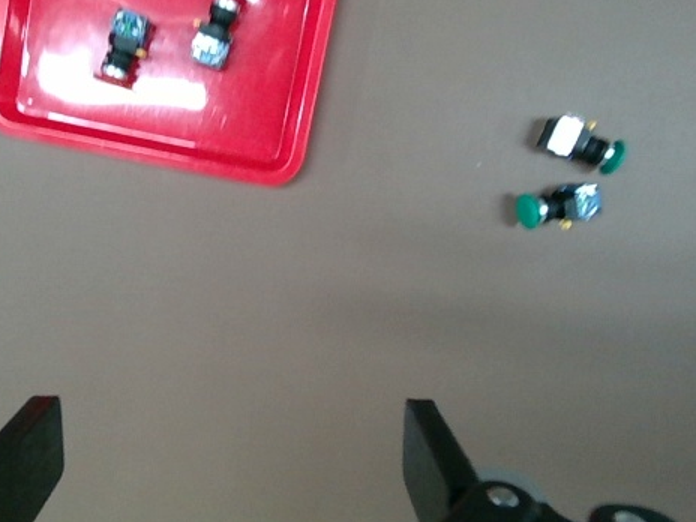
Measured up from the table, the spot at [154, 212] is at 0.0 centimeters.
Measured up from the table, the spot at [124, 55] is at 2.9 centimeters.
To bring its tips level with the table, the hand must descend 47.3 centimeters.
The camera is 62.8 centimeters above the table.
